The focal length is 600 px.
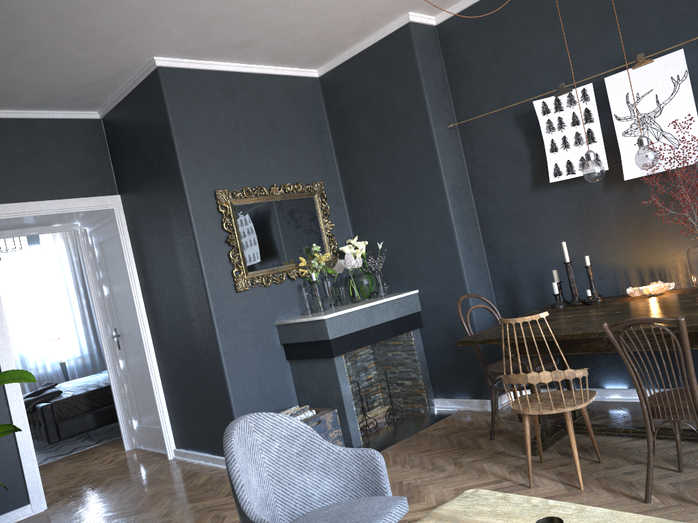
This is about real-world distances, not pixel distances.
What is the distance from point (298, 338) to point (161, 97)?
1.99 m

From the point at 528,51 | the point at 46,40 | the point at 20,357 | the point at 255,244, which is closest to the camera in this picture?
the point at 46,40

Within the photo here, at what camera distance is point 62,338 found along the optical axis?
29.3 feet

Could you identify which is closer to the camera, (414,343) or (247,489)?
(247,489)

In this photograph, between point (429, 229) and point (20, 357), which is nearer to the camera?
point (429, 229)

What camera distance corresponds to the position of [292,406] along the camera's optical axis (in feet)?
15.2

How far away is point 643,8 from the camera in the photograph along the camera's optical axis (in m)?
3.58

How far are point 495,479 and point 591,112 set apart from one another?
2316mm

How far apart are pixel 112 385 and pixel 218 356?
6.73 ft

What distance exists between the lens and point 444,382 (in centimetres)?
479

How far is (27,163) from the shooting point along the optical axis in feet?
15.4

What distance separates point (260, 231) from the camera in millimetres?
4644

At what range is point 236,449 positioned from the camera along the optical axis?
203cm

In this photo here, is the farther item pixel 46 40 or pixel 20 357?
pixel 20 357

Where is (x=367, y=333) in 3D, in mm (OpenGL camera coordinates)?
(138, -459, -4458)

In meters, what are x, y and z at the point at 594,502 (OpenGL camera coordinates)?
(1.09, -1.03, -2.69)

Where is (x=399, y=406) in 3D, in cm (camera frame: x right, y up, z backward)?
(42, -114, -506)

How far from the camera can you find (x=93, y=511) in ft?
13.6

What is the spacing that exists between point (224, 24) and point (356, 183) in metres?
1.71

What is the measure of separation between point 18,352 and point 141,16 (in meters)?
6.52

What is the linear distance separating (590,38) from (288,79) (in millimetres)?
2386

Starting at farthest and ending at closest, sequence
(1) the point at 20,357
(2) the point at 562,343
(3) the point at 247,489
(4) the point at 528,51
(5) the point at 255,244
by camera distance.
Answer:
(1) the point at 20,357 > (5) the point at 255,244 > (4) the point at 528,51 > (2) the point at 562,343 > (3) the point at 247,489

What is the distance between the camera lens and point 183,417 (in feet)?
16.1
